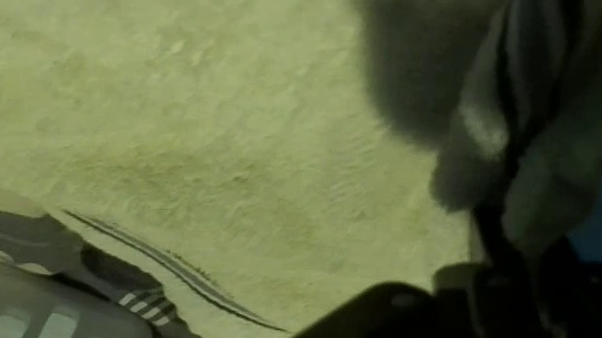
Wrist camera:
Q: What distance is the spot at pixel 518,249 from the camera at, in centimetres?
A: 13.9
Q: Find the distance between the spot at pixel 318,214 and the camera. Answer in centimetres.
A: 20.7
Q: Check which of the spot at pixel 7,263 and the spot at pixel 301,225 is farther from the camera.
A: spot at pixel 7,263
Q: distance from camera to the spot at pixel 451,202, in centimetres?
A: 17.6
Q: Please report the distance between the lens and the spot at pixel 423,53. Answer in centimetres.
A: 15.0
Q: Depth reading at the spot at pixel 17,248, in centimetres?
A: 46.2
